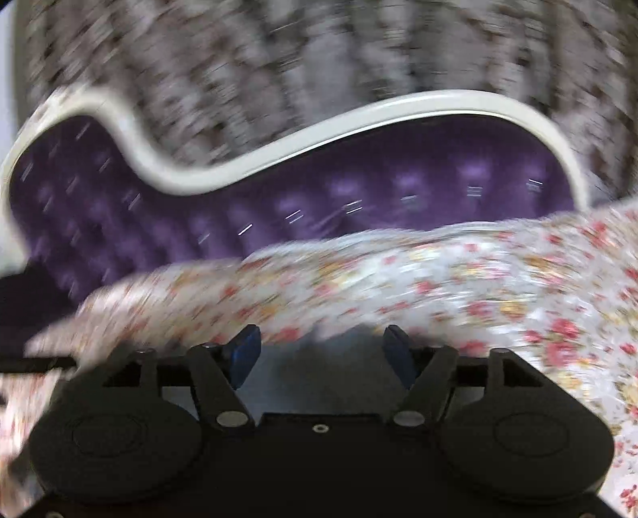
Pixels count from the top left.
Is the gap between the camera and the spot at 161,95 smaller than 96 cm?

yes

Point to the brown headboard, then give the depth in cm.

I don't see any brown headboard in this image.

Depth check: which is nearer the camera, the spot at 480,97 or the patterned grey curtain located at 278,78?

The spot at 480,97, it seems.

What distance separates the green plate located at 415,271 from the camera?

I can't see the green plate here.

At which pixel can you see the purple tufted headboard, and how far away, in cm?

359,199, 41.8 cm

